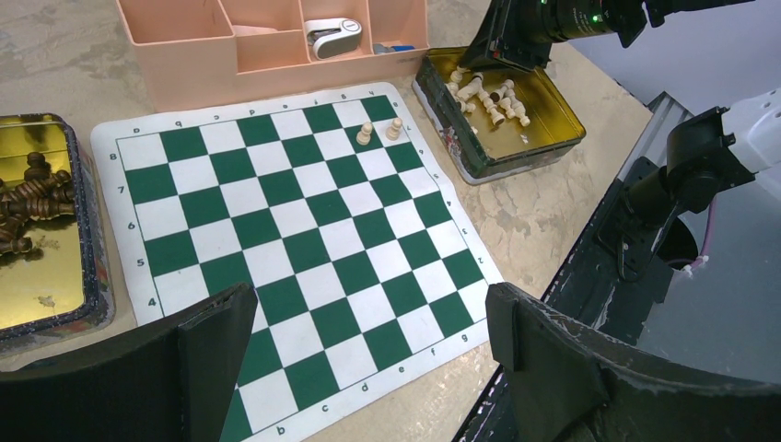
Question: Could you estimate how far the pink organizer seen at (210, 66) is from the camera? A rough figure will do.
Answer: 37 cm

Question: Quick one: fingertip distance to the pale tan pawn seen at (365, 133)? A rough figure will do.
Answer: 33 cm

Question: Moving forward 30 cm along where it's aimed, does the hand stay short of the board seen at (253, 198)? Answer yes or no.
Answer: No

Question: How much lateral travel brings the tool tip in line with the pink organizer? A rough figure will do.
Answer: 17 cm left

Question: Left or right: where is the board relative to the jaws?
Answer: Left

